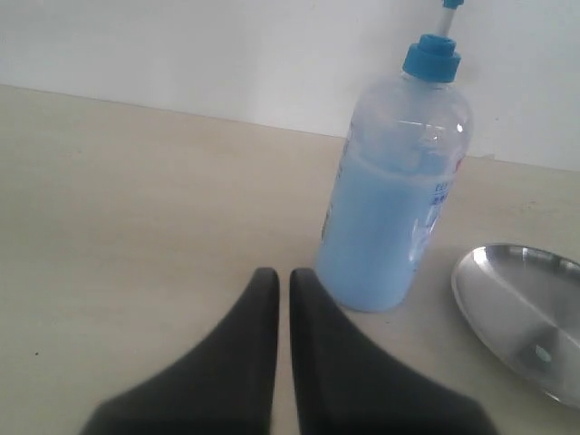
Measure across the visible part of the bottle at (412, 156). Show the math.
Physical span ≈ 7.8 cm
Endpoints: (348, 135), (456, 171)
Apparent span = √((456 - 348)² + (171 - 135)²) = 114 px
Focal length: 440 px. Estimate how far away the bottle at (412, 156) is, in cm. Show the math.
Depth = focal length × physical span / apparent span = 440 × 7.8 / 114 = 30.1 cm
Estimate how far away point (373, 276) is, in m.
0.348
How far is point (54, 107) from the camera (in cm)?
61.7
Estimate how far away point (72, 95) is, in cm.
65.4
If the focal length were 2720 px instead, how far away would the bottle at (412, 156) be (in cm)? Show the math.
Depth = focal length × physical span / apparent span = 2720 × 7.8 / 114 = 186.1 cm
